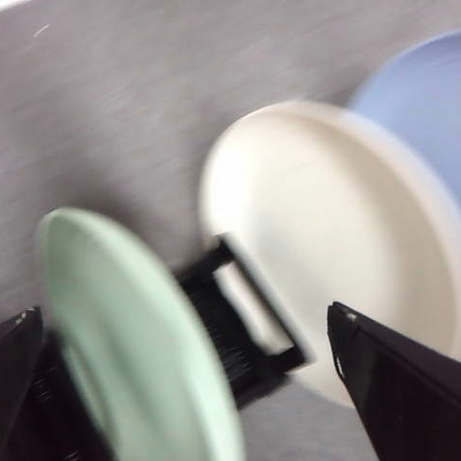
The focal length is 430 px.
In this picture, the cream-white plate located at (332, 241) is left of the gripper or right? Answer in JSON.
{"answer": "right"}
How far ahead of your fingertips is the cream-white plate located at (332, 241), counting only the way the gripper faces? (Unit: cm) Answer in JSON.
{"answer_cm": 15.0}
Current distance from fingertips to the blue plate located at (438, 115)? (Unit: cm) Answer in JSON.
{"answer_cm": 30.4}
